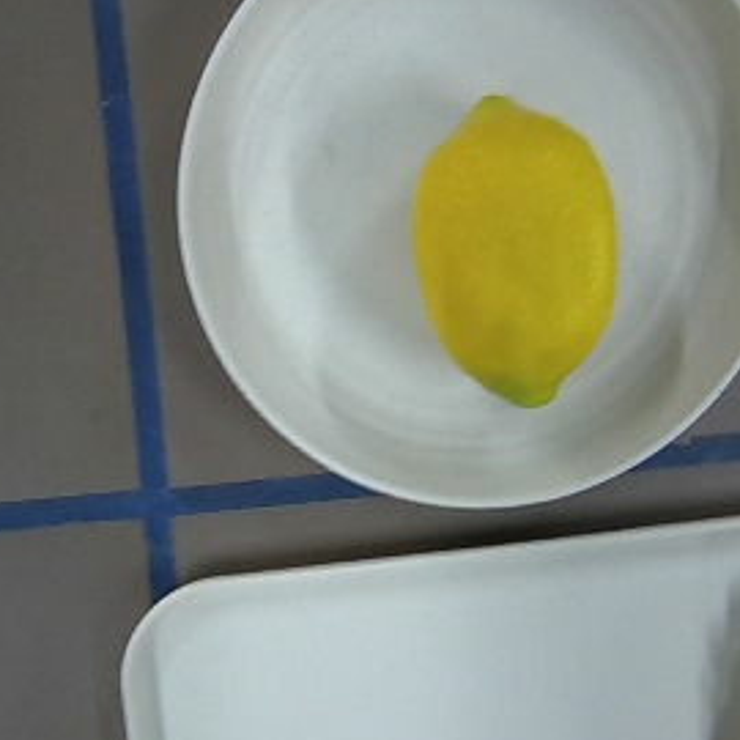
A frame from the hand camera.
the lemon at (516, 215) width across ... 60 mm
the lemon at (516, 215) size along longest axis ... 91 mm
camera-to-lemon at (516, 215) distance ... 371 mm
